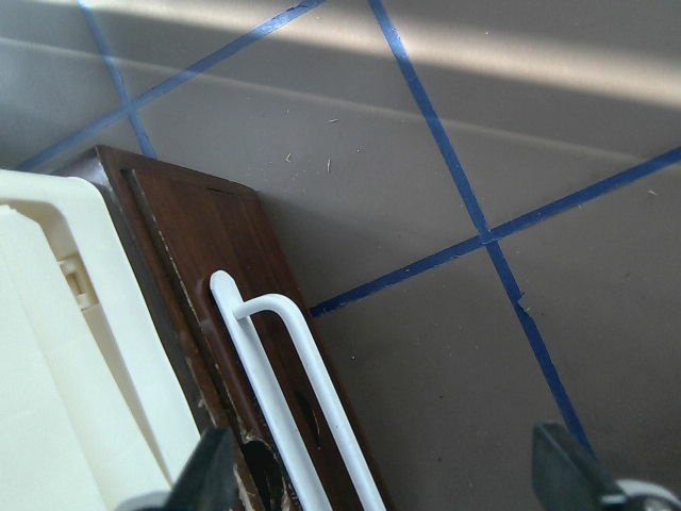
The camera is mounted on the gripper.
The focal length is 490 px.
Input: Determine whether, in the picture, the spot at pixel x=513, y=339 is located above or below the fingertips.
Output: above
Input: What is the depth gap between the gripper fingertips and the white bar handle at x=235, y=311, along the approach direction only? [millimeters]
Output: 95 mm
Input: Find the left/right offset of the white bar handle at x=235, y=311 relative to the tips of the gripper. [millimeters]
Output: left by 68 mm
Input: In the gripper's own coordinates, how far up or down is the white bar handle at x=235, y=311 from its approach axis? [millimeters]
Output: up by 20 mm
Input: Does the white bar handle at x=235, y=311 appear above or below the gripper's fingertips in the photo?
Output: above
